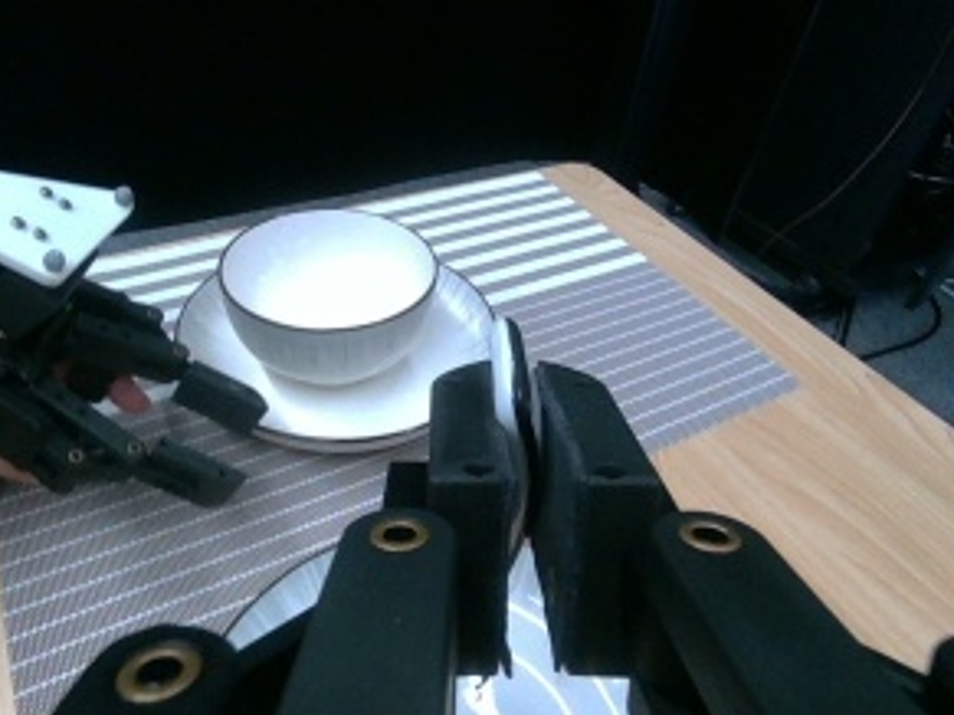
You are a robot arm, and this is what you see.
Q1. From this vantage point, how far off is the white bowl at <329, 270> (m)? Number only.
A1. 0.422

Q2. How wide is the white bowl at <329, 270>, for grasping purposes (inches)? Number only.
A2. 4.5

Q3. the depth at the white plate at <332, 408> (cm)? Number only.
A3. 39.1

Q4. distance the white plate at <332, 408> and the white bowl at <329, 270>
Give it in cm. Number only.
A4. 8.7

